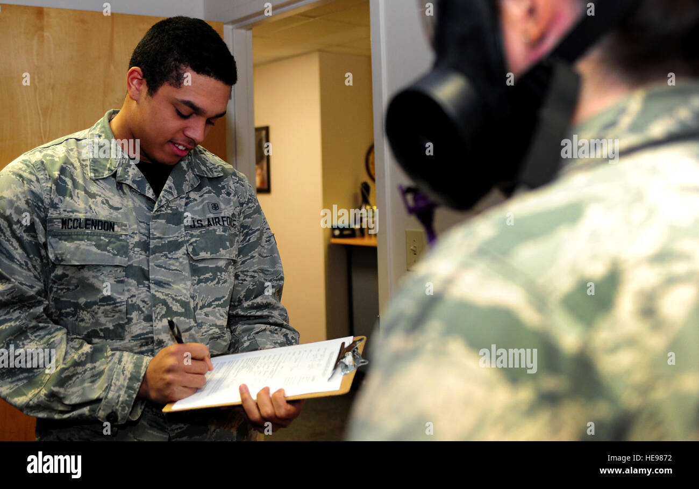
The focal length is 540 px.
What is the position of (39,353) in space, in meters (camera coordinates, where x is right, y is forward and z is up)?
(-0.58, 1.01, -0.20)

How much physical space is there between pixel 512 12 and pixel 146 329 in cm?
102

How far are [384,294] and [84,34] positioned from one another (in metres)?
1.37

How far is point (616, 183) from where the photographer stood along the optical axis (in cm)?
26

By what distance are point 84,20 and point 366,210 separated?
8.50ft

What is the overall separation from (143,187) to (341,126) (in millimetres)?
3117

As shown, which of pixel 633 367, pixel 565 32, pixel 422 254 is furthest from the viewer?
pixel 422 254

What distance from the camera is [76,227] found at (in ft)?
3.61

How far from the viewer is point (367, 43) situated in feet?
10.8

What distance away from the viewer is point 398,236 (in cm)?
151

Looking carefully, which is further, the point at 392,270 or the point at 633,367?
the point at 392,270

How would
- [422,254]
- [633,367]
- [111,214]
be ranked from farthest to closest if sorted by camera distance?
[422,254] > [111,214] > [633,367]

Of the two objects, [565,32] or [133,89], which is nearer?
[565,32]

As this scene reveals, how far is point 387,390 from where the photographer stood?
0.26 m

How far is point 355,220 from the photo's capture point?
13.3 ft

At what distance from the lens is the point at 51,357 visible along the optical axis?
1021 mm

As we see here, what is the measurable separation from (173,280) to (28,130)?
1.05m

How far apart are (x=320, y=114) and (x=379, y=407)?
399 cm

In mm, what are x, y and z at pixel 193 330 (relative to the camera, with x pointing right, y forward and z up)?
(-339, 1179, -186)

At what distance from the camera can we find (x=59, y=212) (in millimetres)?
1091

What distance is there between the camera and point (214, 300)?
121cm

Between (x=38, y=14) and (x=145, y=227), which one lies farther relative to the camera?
(x=38, y=14)

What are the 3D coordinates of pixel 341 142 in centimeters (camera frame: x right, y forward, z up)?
(-6, 418, 78)
